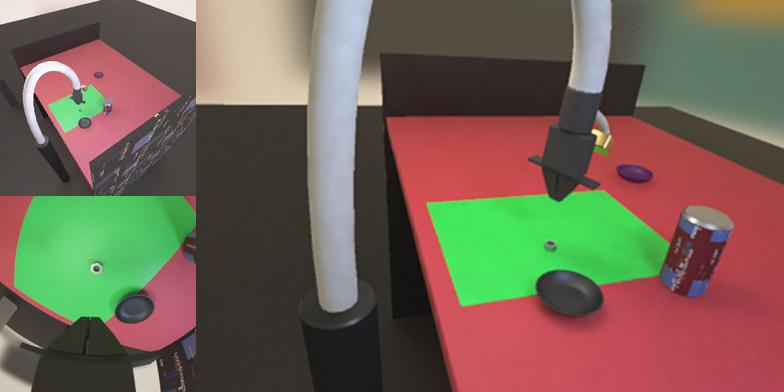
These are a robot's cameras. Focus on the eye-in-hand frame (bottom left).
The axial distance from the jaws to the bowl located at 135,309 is 9.4 centimetres.
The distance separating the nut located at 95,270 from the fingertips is 9.8 centimetres.
